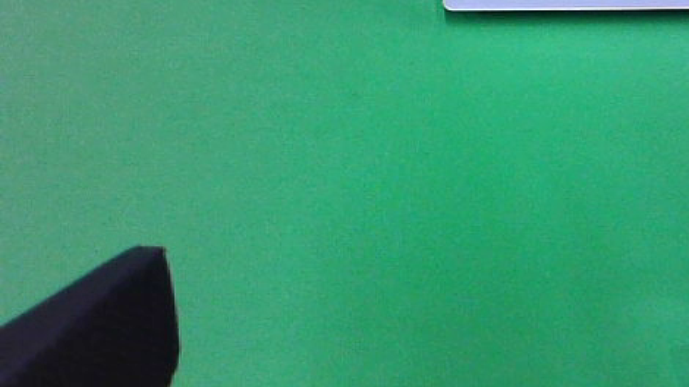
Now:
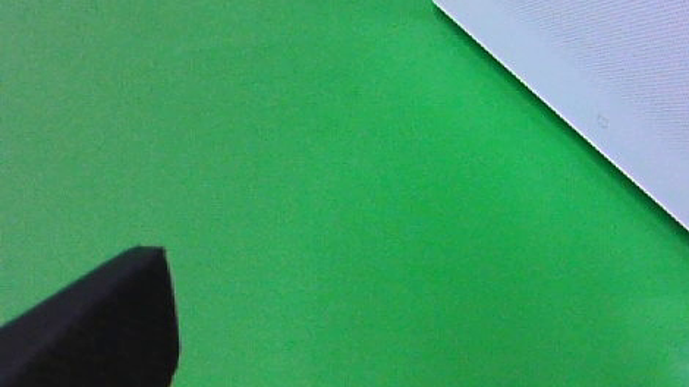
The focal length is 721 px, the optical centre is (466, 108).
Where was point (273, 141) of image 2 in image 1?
[272, 141]
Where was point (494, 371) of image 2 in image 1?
[495, 371]
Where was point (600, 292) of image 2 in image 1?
[601, 291]
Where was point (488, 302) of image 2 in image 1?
[489, 301]
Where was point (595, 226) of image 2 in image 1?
[597, 224]
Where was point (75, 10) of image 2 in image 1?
[74, 12]
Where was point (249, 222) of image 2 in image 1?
[249, 222]
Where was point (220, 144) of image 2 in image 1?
[219, 144]
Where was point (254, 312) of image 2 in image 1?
[253, 313]
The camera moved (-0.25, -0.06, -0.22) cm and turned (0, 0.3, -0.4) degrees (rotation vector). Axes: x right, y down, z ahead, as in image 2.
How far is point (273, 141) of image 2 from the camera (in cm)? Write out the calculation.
Match in image 1: (272, 141)
Lens distortion: small
With the camera's turn undone = (272, 141) rotated by (0, -0.3, 0.4) degrees = (268, 140)
Shift in x = 268 - 273 = -5 px, too small to triangulate
Estimated depth ≈ 43.5 cm
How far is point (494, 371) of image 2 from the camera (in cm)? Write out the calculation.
Match in image 1: (495, 371)
Lens distortion: small
With the camera's turn undone = (495, 371) rotated by (0, -0.3, 0.4) degrees = (489, 371)
Shift in x = 489 - 494 = -5 px, too small to triangulate
Estimated depth ≈ 34.8 cm
